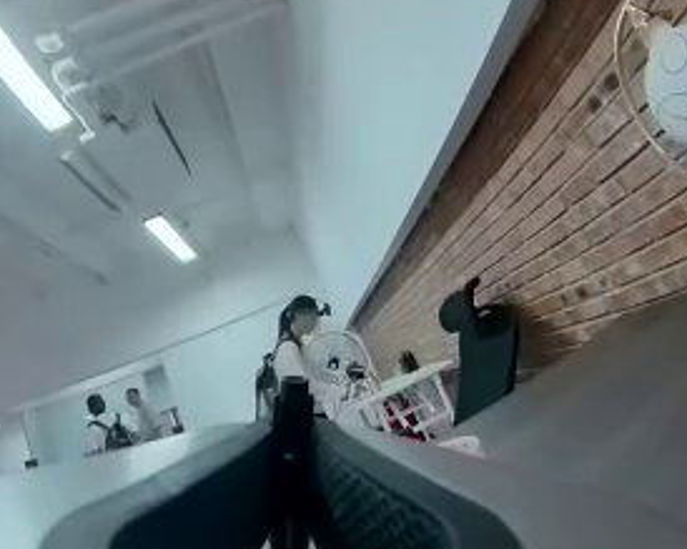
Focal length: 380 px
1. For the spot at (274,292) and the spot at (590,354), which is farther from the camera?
spot at (274,292)
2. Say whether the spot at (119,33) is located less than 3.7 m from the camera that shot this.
yep
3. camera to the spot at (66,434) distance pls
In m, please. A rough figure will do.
4.6
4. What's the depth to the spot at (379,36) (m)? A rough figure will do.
1.2
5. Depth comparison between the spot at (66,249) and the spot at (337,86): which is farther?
spot at (66,249)
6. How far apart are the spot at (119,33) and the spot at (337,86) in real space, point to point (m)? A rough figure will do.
1.2
